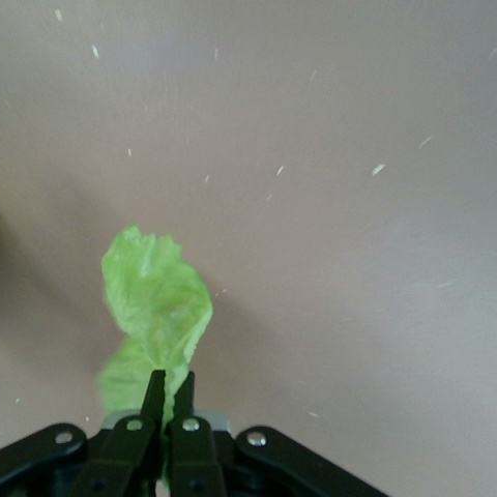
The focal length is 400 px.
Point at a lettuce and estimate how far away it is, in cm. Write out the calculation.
Location: (154, 311)
Endpoints: (116, 322), (208, 324)
Size in the image = √((208 − 116)² + (324 − 322)²) = 92 px
Actual size ≈ 4.5 cm
Distance = focal length × actual size / size in the image = 400 × 4.5 / 92 = 19.6 cm
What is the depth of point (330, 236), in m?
0.22
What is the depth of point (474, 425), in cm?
23.7
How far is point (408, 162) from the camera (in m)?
0.21
